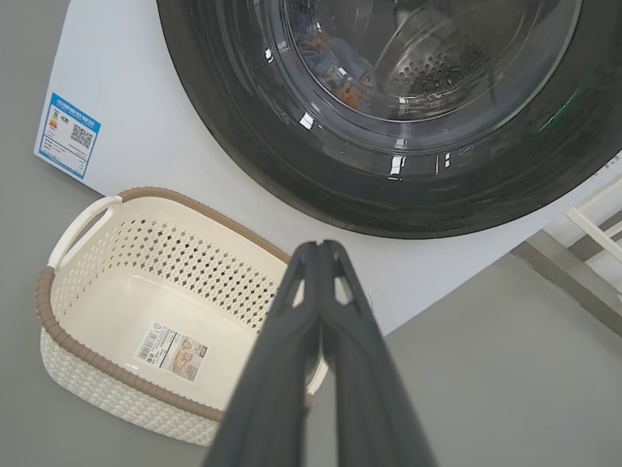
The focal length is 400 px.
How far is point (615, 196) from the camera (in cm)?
142.1
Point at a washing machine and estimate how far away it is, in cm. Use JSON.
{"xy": [384, 71], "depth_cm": 44.6}
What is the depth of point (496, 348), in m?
0.94
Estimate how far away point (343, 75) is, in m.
0.45
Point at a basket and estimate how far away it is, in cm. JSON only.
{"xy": [157, 287], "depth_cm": 52.6}
